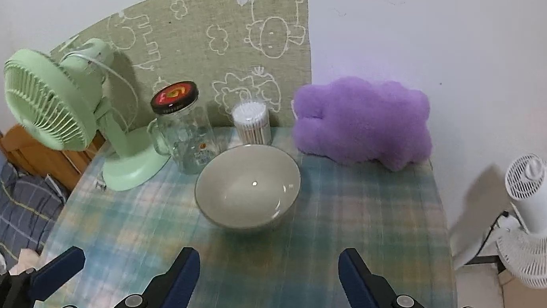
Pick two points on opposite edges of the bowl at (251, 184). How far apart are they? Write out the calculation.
Real span ≈ 12.5 cm
Edges: (195, 187), (300, 187)
Apparent span = 300 - 195 = 105 px
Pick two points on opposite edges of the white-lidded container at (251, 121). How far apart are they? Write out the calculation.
Real span ≈ 5.5 cm
Edges: (234, 125), (269, 120)
Apparent span = √((269 - 234)² + (125 - 120)²) = 35 px
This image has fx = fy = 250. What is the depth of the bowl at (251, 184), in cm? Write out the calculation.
Depth = focal length × real span / apparent span = 250 × 12.5 / 105 = 29.8 cm
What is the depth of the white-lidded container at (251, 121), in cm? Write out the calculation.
Depth = focal length × real span / apparent span = 250 × 5.5 / 35 = 39.3 cm
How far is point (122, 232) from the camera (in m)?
0.34
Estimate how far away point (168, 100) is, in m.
0.30
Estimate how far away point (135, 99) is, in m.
0.45
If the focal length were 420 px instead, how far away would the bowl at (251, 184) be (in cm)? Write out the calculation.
Depth = focal length × real span / apparent span = 420 × 12.5 / 105 = 50.0 cm
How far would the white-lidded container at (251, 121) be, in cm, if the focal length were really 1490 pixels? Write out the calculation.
Depth = focal length × real span / apparent span = 1490 × 5.5 / 35 = 234.1 cm
